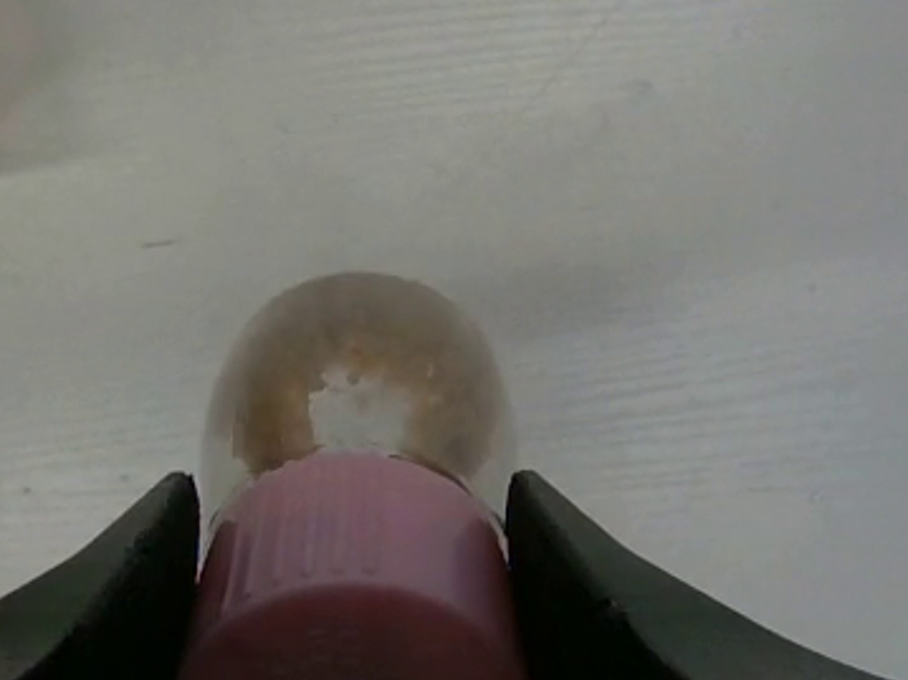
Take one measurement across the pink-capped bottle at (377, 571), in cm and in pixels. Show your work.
True span ~ 3.8 cm
Edges: (201, 583), (504, 563)
Span in the image = sqrt((504 - 201)**2 + (583 - 563)**2) = 304 px
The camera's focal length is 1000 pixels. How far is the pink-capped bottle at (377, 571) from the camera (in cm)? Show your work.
Depth = focal length * true span / span in the image = 1000 * 3.8 / 304 = 12.5 cm
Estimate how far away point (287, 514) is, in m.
0.122
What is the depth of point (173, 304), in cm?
31.1
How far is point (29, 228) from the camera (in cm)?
31.1
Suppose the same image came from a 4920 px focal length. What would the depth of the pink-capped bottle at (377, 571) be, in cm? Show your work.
Depth = focal length * true span / span in the image = 4920 * 3.8 / 304 = 61.5 cm
